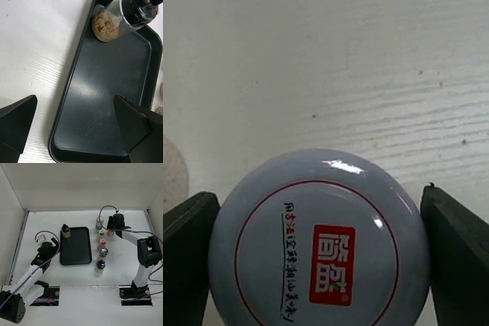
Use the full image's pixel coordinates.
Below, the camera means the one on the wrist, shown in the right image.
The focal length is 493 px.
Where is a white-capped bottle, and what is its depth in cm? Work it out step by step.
Location: (318, 263)
Opposite edges: (209, 263), (428, 263)
Apparent size = 428 − 209 = 219 px
Real size ≈ 5.7 cm
Distance from the camera = focal length × real size / apparent size = 493 × 5.7 / 219 = 12.8 cm
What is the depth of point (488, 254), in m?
0.092
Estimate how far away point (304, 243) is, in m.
0.124
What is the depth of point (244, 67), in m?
0.240
